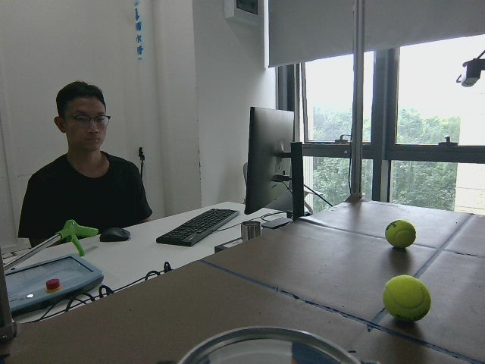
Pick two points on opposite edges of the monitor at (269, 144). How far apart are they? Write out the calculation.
Physical span ≈ 32.5 cm
Edges: (268, 206), (271, 109)
Span in pixels = √((271 - 268)² + (206 - 109)²) = 97 px
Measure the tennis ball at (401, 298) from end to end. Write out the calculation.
Physical span ≈ 6.6 cm
Edges: (383, 298), (430, 298)
Span in pixels = 430 - 383 = 47 px
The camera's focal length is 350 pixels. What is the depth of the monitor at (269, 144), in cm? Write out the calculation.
Depth = focal length × physical span / span in pixels = 350 × 32.5 / 97 = 117.3 cm
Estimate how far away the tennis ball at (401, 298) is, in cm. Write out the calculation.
Depth = focal length × physical span / span in pixels = 350 × 6.6 / 47 = 49.1 cm
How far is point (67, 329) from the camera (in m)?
0.536
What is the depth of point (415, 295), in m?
0.510
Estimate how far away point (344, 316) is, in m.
0.552
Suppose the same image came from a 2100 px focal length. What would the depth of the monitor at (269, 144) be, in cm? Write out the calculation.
Depth = focal length × physical span / span in pixels = 2100 × 32.5 / 97 = 703.6 cm
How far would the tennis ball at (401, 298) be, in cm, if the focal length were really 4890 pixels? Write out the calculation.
Depth = focal length × physical span / span in pixels = 4890 × 6.6 / 47 = 686.7 cm
